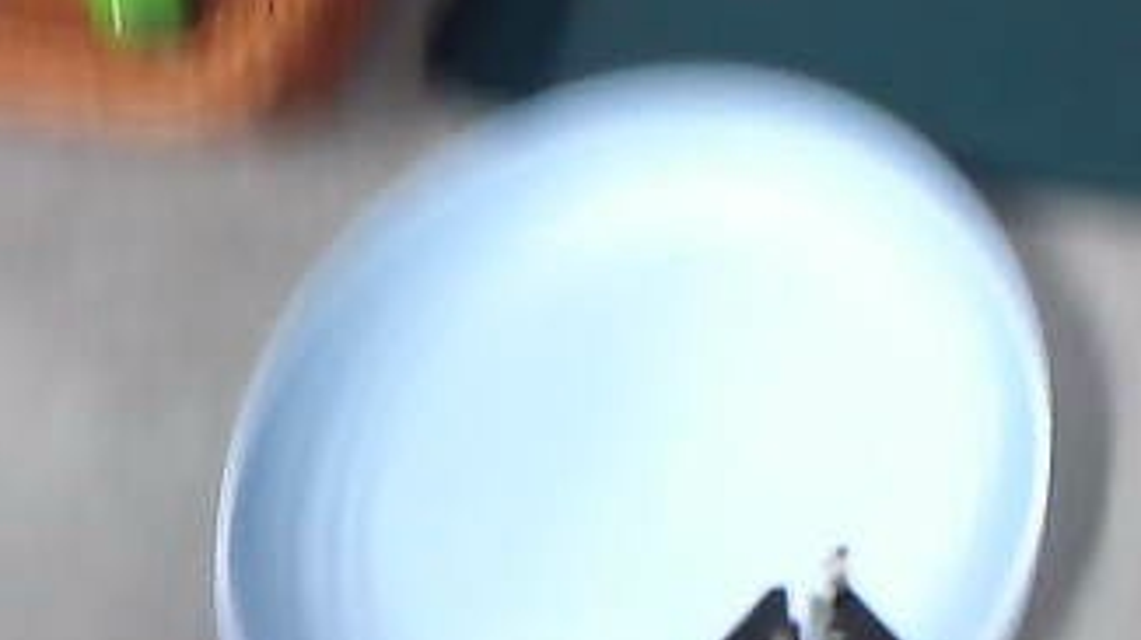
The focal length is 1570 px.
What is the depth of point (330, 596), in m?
0.392
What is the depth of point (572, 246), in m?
0.417
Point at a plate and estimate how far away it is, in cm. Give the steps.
Pixel: (691, 330)
Opposite edges: (219, 597), (1030, 298)
Apparent size = √((1030 − 219)² + (597 − 298)²) = 864 px
Actual size ≈ 20.6 cm
Depth = focal length × actual size / apparent size = 1570 × 20.6 / 864 = 37.4 cm
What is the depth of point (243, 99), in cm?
39.4
